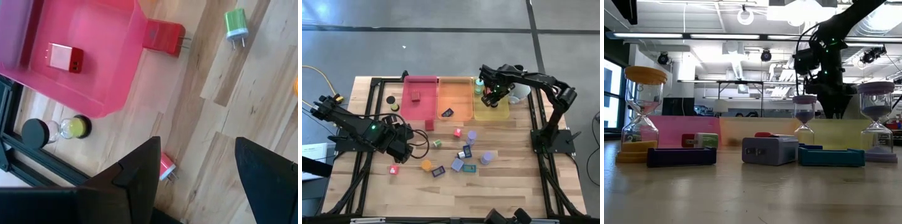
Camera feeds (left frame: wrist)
Question: I want to know the distance between the gripper fingertips and the green plug near column 236, row 23. Answer in a sentence.
Answer: The distance from the fingertips to the green plug near column 236, row 23 is 223 millimeters.

Question: Is the red plug block near column 163, row 37 positioned less than 510 millimeters from the arm's fingertips? Reply YES or NO.
Answer: YES

Question: fingertips—the small pink plug near column 166, row 168 distance? Answer in a sentence.
Answer: The Euclidean distance from the gripper fingertips to the small pink plug near column 166, row 168 is 215 millimeters.

